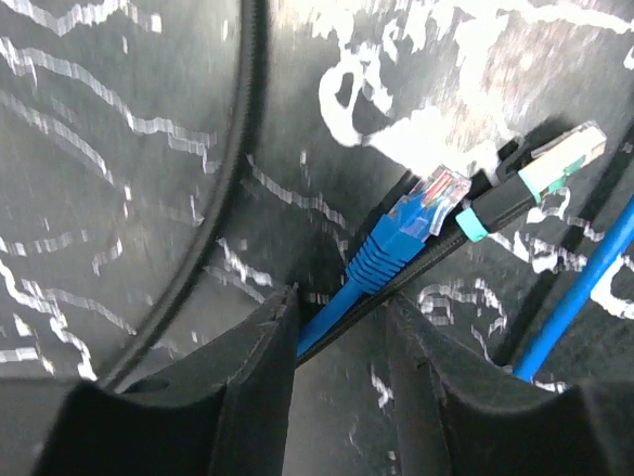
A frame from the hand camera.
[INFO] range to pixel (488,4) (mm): 120
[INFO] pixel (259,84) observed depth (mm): 130
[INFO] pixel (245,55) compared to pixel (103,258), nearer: pixel (245,55)
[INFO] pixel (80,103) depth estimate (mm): 133
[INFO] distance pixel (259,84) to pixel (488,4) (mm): 64
